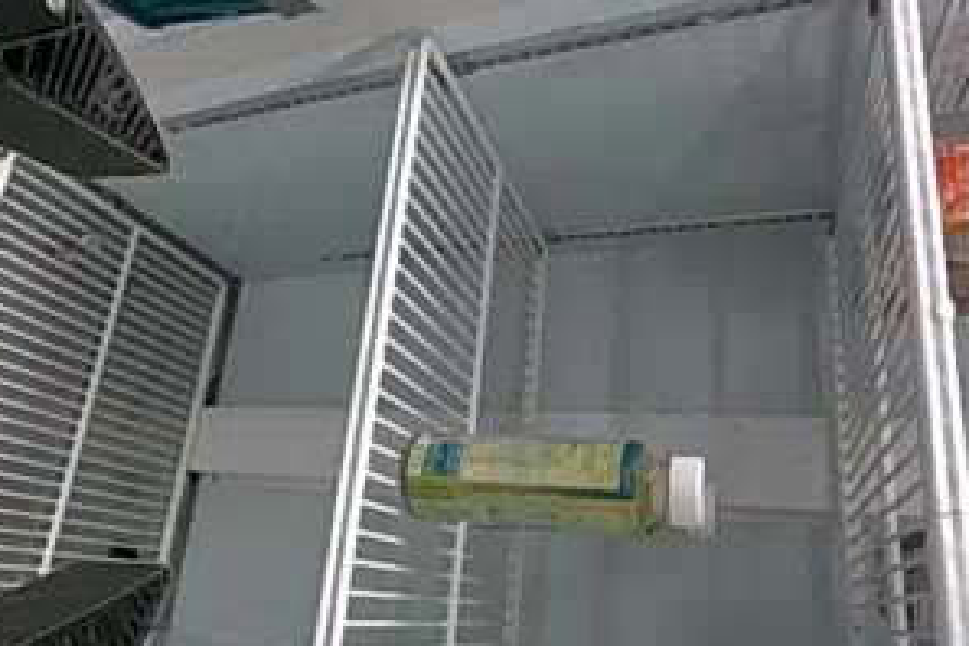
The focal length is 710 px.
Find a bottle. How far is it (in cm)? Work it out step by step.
Location: (481, 481)
Edge pixels: (402, 477), (705, 491)
Size in pixels = sqrt((705 - 402)^2 + (491 - 477)^2) = 303 px
Actual size: about 18.1 cm
Depth = focal length * actual size / size in pixels = 710 * 18.1 / 303 = 42.4 cm
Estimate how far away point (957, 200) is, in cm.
38.2
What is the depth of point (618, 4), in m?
0.47
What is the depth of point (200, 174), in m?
0.73
